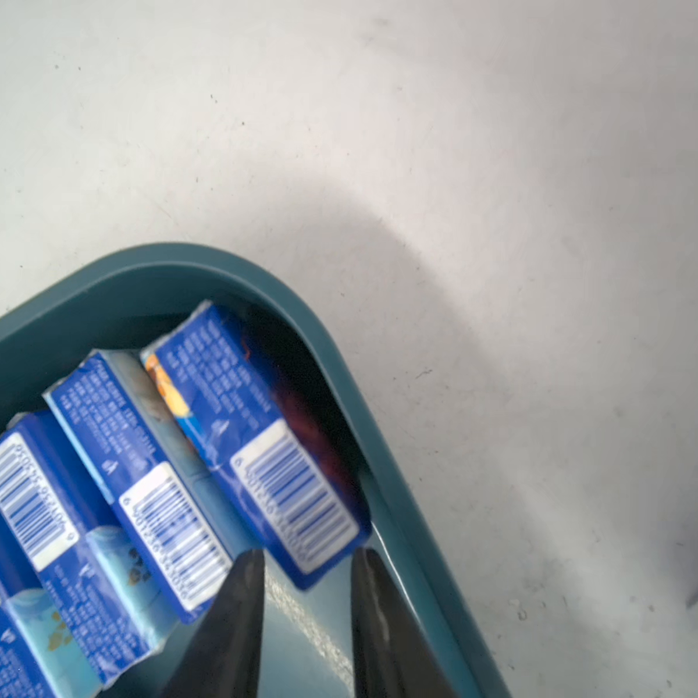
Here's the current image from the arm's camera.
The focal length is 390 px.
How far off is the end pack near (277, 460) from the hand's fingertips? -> About 27 millimeters.
